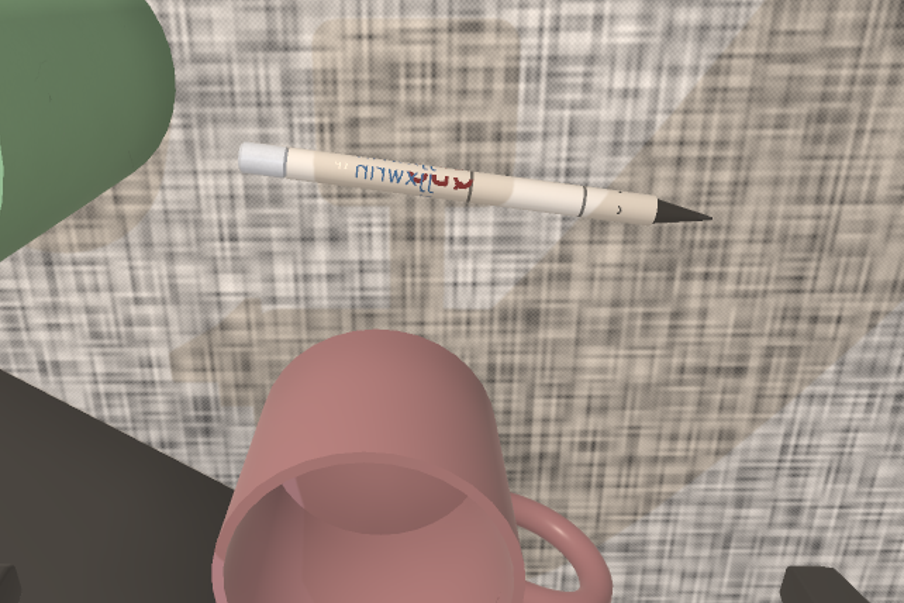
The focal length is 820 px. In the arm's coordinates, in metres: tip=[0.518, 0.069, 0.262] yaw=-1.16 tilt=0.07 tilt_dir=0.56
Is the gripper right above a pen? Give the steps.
Pen: at (459, 185)
Spot straight below the gripper: (405, 200)
Error right in the picture: about 0.016 m
Error up in the picture: about 0.006 m
Picture right, in the arm's axes = (cos(yaw), sin(yaw)) = (cos(-1.16), sin(-1.16)) = (0.399, -0.917)
Picture up, in the arm's axes = (-sin(yaw), cos(yaw)) = (0.917, 0.399)
Move = error right * picture right + error up * picture up = 0.016 * (0.399, -0.917) + 0.006 * (0.917, 0.399) = (0.012, -0.012) m
New position = tip + move = (0.518, 0.069) + (0.012, -0.012) = (0.530, 0.057) m
Length of the move = sqrt(0.012^2 + (-0.012)^2) = 0.017 m
Lined up (within 0.02 m)? 0.017 < 0.02, so yes
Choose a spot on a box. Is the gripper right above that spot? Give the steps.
Box: at (71, 544)
Spot straight below the gripper: (405, 200)
Error right in the picture: about -0.094 m
Error up in the picture: about -0.083 m
Picture right, in the arm's axes = (cos(yaw), sin(yaw)) = (cos(-1.16), sin(-1.16)) = (0.399, -0.917)
Picture up, in the arm's axes = (-sin(yaw), cos(yaw)) = (0.917, 0.399)
Move = error right * picture right + error up * picture up = -0.094 * (0.399, -0.917) + (-0.083) * (0.917, 0.399) = (-0.114, 0.053) m
New position = tip + move = (0.518, 0.069) + (-0.114, 0.053) = (0.404, 0.122) m
Length of the move = sqrt((-0.114)^2 + 0.053^2) = 0.126 m
Lined up (within 0.02 m)? 0.126 >= 0.02, so no
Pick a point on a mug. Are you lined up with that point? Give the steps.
Mug: at (35, 113)
Spot straight below the gripper: (405, 200)
Error right in the picture: about -0.066 m
Error up in the picture: about 0.039 m
Picture right, in the arm's axes = (cos(yaw), sin(yaw)) = (cos(-1.16), sin(-1.16)) = (0.399, -0.917)
Picture up, in the arm's axes = (-sin(yaw), cos(yaw)) = (0.917, 0.399)
Move = error right * picture right + error up * picture up = -0.066 * (0.399, -0.917) + 0.039 * (0.917, 0.399) = (0.009, 0.076) m
New position = tip + move = (0.518, 0.069) + (0.009, 0.076) = (0.527, 0.145) m
Length of the move = sqrt(0.009^2 + 0.076^2) = 0.077 m
Lined up (within 0.02 m)? 0.077 >= 0.02, so no
